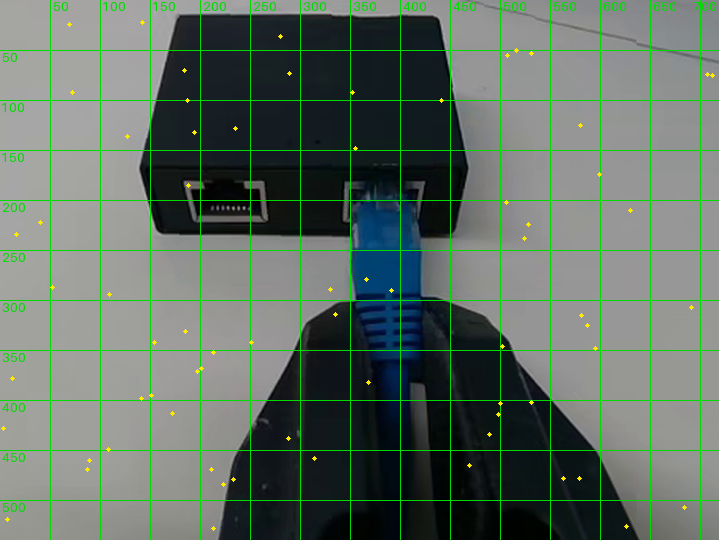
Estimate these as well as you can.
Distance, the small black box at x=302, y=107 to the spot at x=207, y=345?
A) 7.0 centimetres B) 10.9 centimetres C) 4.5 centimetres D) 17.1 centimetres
C
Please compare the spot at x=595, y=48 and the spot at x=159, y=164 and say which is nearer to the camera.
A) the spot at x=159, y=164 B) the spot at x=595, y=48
A
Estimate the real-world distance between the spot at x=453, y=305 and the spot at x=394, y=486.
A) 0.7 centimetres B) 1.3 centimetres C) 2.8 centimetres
C
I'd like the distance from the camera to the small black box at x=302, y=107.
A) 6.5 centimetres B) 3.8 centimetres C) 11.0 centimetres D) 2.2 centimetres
C
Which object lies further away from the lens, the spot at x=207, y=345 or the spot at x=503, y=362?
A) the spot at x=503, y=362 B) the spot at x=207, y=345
B
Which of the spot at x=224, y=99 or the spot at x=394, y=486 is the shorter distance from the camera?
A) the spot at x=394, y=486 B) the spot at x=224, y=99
A
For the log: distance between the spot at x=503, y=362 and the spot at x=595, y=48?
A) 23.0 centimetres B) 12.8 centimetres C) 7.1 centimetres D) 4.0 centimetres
B
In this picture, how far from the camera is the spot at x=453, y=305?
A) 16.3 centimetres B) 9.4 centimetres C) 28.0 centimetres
B
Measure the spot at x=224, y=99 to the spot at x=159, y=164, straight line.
1.8 centimetres.
